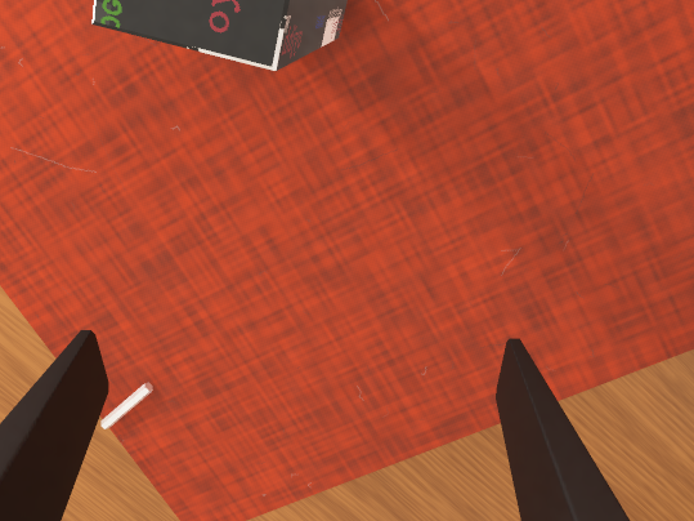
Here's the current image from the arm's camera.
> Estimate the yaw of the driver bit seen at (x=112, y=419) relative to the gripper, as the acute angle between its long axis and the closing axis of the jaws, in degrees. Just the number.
44
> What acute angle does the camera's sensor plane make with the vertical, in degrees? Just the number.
66
